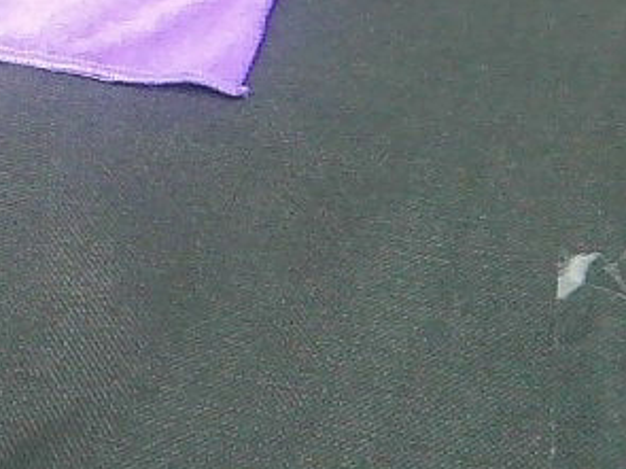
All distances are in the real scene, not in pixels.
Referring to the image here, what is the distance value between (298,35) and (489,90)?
85 millimetres

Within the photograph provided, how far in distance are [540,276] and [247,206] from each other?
0.11 metres

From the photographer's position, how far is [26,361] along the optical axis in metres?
0.37

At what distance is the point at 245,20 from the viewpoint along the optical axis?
461mm

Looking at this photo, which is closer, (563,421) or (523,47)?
(563,421)

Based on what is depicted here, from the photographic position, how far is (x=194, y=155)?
42.1cm

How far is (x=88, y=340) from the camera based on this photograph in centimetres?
37.6

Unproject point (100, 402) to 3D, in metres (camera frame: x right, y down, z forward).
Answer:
(-0.073, 0.057, 0.362)

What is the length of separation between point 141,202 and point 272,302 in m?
0.07

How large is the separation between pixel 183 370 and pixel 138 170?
3.58 inches

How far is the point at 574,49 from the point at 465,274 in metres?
0.12

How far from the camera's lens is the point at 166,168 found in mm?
417

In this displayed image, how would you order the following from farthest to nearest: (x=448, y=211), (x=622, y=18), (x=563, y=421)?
(x=622, y=18) > (x=448, y=211) > (x=563, y=421)

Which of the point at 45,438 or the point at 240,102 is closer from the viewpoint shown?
the point at 45,438

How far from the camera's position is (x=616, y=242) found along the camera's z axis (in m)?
0.39

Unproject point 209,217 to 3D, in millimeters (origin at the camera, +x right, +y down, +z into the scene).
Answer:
(-40, -6, 404)

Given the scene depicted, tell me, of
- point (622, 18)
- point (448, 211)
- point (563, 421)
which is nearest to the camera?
point (563, 421)

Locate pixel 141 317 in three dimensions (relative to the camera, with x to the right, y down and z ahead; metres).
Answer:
(-0.062, 0.030, 0.380)

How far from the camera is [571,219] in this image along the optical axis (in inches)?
15.66

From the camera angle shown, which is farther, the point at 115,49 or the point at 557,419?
the point at 115,49

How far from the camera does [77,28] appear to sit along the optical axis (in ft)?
1.51

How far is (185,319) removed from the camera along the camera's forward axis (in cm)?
37.9

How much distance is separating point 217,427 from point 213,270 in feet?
0.20
